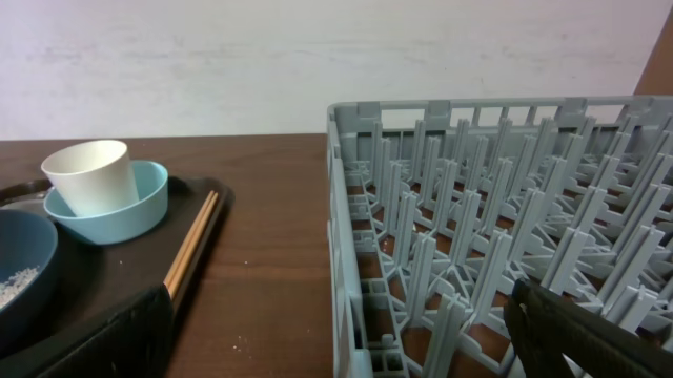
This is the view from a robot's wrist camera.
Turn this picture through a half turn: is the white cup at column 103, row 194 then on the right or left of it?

Right.

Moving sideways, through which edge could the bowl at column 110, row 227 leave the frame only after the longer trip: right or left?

Right.

